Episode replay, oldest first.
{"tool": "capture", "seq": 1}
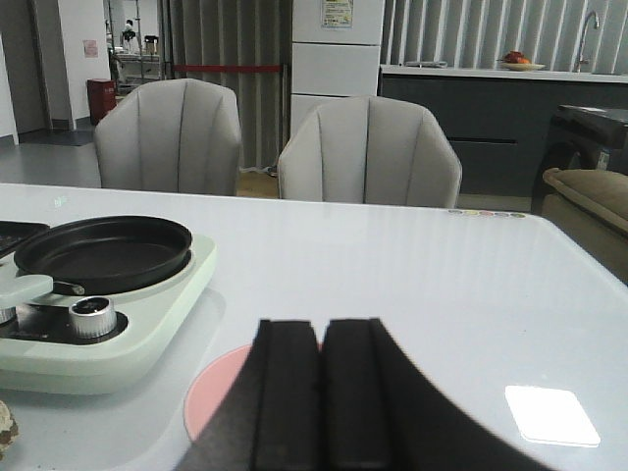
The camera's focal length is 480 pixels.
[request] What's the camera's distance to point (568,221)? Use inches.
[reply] 59.4 inches
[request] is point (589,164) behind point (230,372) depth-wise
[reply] yes
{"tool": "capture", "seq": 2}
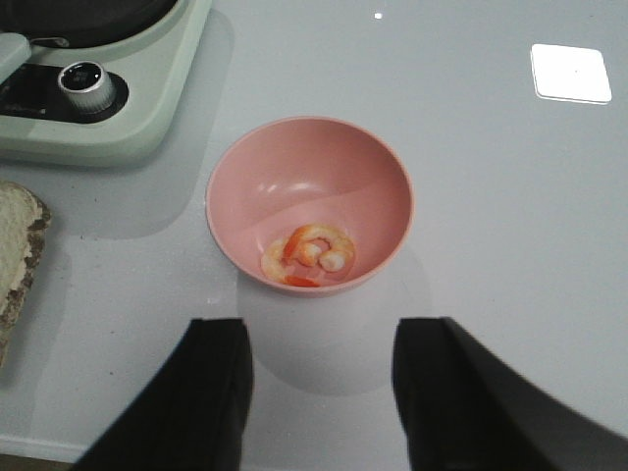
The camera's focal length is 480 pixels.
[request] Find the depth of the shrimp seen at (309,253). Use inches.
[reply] 13.0 inches
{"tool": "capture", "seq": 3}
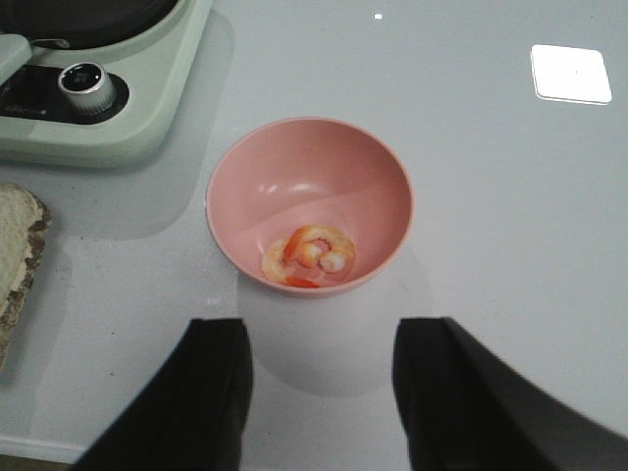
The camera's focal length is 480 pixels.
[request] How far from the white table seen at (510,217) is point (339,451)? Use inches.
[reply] 8.4 inches
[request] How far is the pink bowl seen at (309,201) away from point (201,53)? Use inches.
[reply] 7.9 inches
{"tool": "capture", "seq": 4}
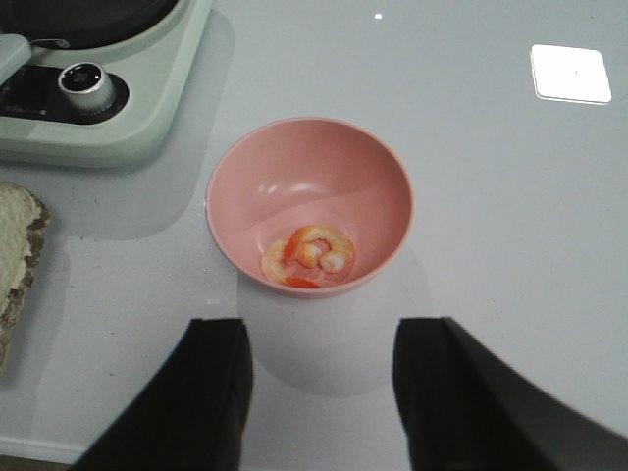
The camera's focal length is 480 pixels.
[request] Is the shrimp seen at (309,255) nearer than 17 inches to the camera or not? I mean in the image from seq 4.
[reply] yes
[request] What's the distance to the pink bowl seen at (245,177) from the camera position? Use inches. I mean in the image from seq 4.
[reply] 13.3 inches
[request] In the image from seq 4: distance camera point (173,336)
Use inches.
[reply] 12.7 inches
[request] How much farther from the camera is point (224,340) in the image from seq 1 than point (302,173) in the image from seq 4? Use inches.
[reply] 4.6 inches
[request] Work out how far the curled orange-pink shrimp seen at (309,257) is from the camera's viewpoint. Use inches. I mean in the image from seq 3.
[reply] 13.0 inches
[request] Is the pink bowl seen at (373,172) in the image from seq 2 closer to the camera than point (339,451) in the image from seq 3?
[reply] no
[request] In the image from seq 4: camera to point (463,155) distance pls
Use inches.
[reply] 15.9 inches
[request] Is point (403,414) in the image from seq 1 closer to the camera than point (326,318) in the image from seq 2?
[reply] yes
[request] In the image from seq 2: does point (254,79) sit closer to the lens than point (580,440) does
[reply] no
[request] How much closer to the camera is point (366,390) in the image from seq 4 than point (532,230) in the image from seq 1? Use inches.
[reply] 20.4 inches
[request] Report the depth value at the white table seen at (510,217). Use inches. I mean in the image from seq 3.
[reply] 14.7 inches
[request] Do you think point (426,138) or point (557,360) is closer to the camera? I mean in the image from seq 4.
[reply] point (557,360)
